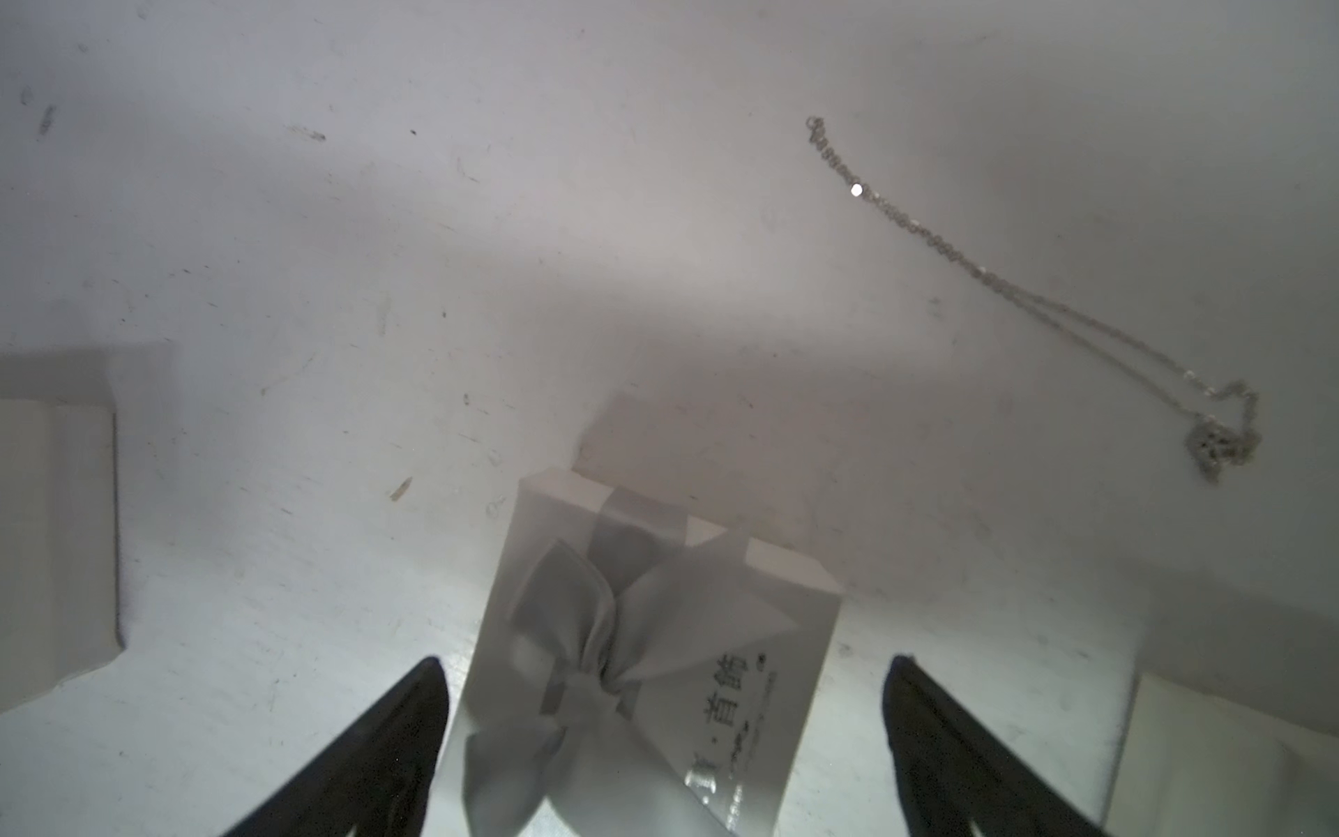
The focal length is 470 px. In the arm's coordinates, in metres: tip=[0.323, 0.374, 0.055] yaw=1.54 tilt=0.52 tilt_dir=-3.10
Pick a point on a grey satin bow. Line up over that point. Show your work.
Grey satin bow: pixel (652, 651)
Going straight down, the gripper lands at: (669, 670)
Gap right in the image ≈ -0.004 m
Gap up in the image ≈ 0.004 m
Image right, in the arm's axes = (cos(yaw), sin(yaw)) = (cos(1.54), sin(1.54)) = (0.031, 1.000)
Image up, in the arm's axes = (-sin(yaw), cos(yaw)) = (-1.000, 0.031)
Move = gap right × image right + gap up × image up = -0.004 × (0.031, 1.000) + 0.004 × (-1.000, 0.031) = (-0.004, -0.004) m
Goal = tip + move = (0.323, 0.374) + (-0.004, -0.004) = (0.319, 0.370) m
Length of the move = √((-0.004)² + (-0.004)²) = 0.006 m
Lined up before moving (within 0.02 m)? 0.006 < 0.02, so yes
